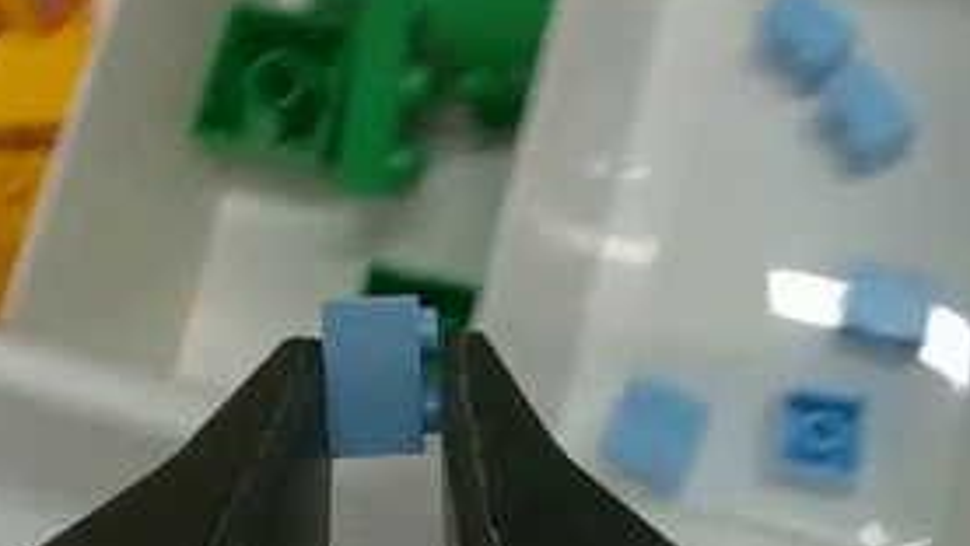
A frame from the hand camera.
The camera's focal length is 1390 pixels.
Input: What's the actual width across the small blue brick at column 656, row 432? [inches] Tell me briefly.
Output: 0.7 inches wide.
